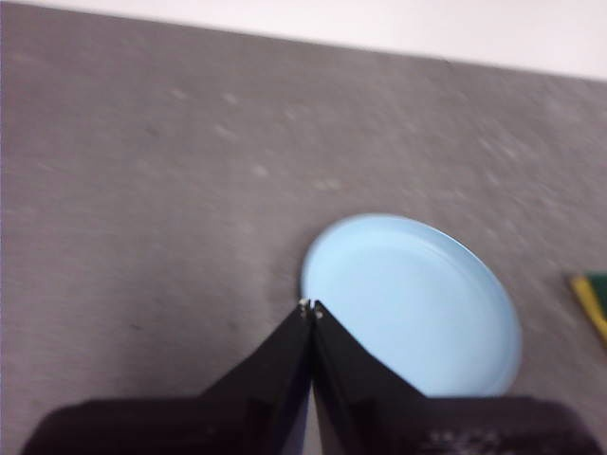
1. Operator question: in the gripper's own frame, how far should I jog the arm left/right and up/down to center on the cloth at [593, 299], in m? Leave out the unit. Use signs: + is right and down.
(0.292, 0.154)
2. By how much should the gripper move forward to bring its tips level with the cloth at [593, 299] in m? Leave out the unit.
0.279
